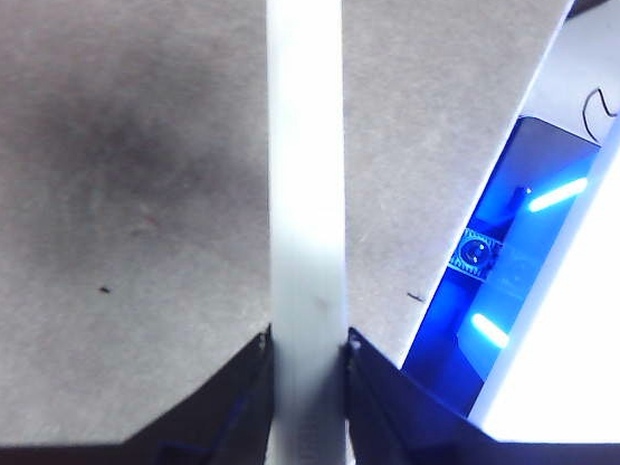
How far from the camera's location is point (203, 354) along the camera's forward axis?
258mm

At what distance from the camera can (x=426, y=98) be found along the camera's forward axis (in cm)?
25.5

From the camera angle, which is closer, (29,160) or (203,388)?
(203,388)

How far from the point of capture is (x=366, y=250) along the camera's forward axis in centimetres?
25.5

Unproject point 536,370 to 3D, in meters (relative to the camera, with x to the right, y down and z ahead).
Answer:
(0.111, 0.067, 0.248)

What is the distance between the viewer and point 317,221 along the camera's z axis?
0.382ft

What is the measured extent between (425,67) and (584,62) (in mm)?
954

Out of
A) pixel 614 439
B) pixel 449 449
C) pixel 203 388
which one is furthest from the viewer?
pixel 614 439

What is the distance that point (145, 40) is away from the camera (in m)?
0.26

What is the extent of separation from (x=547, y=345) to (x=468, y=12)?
6.63 inches

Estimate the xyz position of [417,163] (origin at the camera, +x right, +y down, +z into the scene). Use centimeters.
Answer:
(5.4, -3.4, 25.4)

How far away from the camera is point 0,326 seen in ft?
0.87

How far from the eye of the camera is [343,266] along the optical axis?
11.9cm

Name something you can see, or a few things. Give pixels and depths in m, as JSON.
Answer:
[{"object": "handle", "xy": [306, 198], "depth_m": 0.117}]

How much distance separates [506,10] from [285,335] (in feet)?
0.71

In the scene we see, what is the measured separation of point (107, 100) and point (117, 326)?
0.383 feet

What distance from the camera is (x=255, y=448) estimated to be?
0.341ft

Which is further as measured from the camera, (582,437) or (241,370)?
(582,437)
